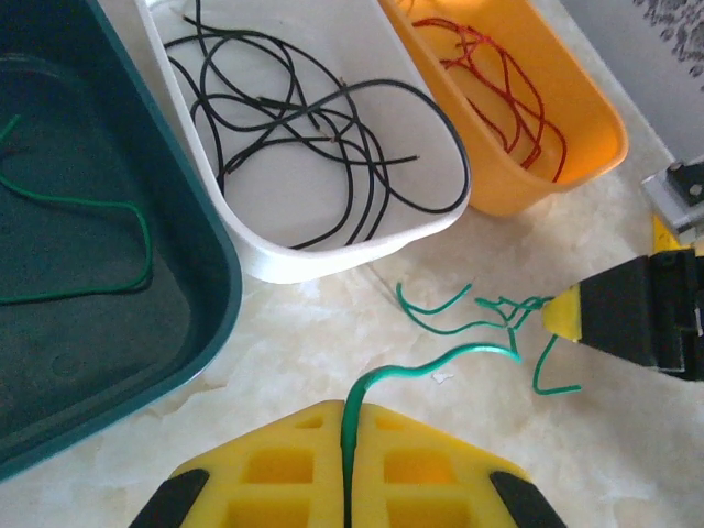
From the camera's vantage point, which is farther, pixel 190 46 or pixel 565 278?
pixel 565 278

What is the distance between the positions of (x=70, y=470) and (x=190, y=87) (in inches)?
9.35

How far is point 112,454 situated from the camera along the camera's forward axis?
7.99 inches

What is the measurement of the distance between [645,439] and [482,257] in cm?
18.2

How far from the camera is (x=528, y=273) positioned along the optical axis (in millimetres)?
347

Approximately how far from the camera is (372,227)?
30.2 cm

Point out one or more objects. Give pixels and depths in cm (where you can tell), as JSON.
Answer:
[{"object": "green cable", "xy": [363, 389]}, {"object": "white tray", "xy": [320, 259], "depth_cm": 20.9}]

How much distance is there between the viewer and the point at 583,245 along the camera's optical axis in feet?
1.260

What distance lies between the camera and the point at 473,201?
34.1 centimetres

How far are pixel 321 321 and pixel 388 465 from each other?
19.7 cm

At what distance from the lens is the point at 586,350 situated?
0.336m

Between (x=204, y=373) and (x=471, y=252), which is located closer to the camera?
(x=204, y=373)

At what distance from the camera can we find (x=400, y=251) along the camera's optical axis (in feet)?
1.017

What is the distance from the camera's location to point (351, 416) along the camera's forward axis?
8.2cm

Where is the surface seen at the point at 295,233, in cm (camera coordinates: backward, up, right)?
(-28.2, 2.2, -3.2)

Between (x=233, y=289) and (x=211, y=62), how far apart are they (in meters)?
0.203

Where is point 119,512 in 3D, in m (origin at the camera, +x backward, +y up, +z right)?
(-0.195, -0.112, -0.103)

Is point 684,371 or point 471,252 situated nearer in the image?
point 684,371
